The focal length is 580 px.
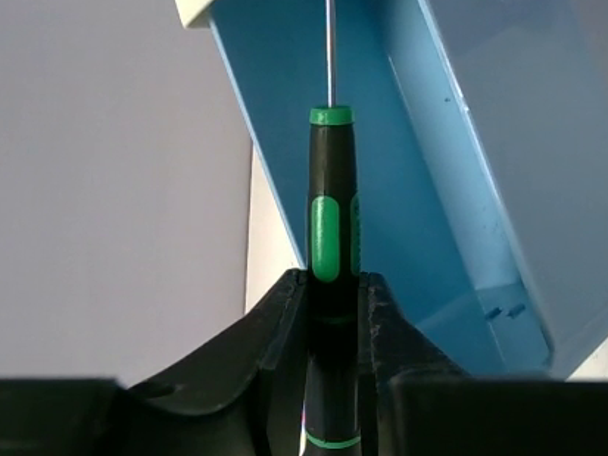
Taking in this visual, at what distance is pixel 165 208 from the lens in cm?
44.0

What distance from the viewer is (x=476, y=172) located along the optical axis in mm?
195

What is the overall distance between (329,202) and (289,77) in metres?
0.065

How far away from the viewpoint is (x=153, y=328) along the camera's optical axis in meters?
0.481

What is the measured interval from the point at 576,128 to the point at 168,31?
31.1 centimetres

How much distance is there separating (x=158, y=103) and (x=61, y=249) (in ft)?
0.388

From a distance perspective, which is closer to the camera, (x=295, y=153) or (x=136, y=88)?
(x=295, y=153)

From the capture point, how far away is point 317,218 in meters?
0.136

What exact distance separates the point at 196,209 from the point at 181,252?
0.037 m

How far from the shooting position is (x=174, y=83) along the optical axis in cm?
40.3

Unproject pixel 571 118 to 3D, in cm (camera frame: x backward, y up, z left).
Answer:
(-14.0, 2.8, -6.8)

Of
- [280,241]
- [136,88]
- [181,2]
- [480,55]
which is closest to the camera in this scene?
[480,55]

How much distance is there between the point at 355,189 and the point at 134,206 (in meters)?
0.318

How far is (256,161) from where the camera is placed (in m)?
0.450

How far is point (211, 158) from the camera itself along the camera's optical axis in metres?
0.445

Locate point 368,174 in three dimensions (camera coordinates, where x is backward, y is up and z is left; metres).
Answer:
(-0.197, 0.018, -0.022)

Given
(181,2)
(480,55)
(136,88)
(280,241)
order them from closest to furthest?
1. (480,55)
2. (181,2)
3. (136,88)
4. (280,241)

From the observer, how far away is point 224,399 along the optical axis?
70mm

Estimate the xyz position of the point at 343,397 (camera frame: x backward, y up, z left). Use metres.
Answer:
(-0.133, -0.039, -0.009)

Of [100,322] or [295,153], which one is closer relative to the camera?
[295,153]

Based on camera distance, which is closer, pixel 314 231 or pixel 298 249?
pixel 314 231

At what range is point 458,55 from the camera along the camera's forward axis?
0.116m

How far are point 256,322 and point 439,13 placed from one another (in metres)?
0.071
